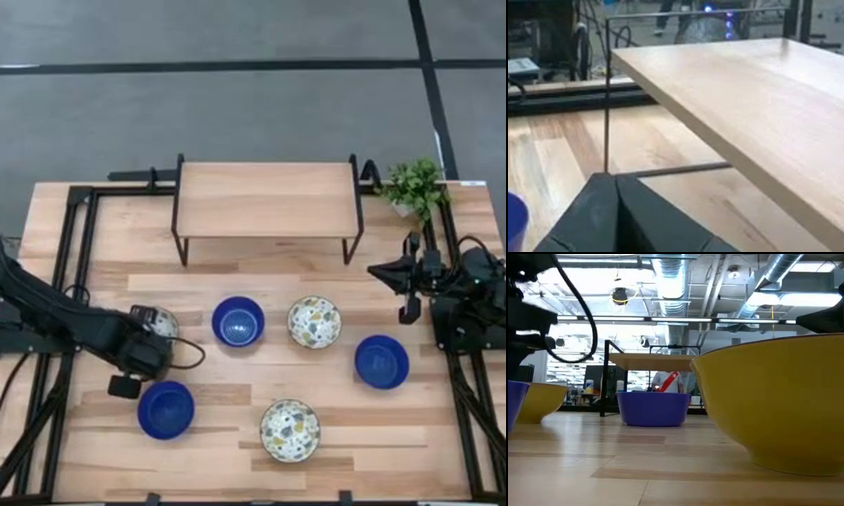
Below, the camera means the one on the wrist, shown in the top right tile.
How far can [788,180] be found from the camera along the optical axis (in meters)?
0.235

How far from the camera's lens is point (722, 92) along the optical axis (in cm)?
36.3

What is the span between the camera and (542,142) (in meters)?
0.644

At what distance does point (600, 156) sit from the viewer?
2.006 feet

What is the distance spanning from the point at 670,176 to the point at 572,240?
50.0 cm

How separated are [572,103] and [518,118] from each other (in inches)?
3.69

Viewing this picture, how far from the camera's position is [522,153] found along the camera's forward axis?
1.995 feet

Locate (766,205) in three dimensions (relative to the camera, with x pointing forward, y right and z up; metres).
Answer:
(0.526, 0.085, -0.078)

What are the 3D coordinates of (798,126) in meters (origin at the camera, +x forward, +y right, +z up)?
(0.304, 0.067, 0.000)

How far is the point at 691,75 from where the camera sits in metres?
0.404

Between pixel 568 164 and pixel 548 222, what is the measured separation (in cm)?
13.3

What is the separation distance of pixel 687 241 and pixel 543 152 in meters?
0.567

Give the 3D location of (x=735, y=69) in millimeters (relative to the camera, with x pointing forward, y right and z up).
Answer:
(430, 46, 47)

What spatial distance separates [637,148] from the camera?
0.646 metres

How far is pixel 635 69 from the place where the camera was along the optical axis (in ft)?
1.399

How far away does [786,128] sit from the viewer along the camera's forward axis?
11.71 inches

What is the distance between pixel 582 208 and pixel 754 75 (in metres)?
0.335
